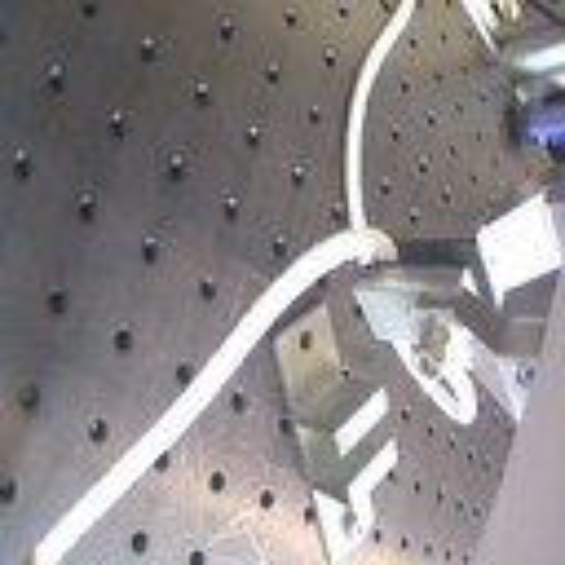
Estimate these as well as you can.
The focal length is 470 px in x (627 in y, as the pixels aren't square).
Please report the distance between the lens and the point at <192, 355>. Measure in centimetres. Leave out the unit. 16.4
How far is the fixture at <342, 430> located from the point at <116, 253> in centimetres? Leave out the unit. 9.2
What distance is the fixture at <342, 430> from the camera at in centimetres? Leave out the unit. 16.9
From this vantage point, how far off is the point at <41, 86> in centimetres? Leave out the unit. 13.4
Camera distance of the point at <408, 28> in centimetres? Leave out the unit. 24.3
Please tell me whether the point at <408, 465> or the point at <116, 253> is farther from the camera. point at <408, 465>
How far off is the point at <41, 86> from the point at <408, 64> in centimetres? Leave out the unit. 18.7
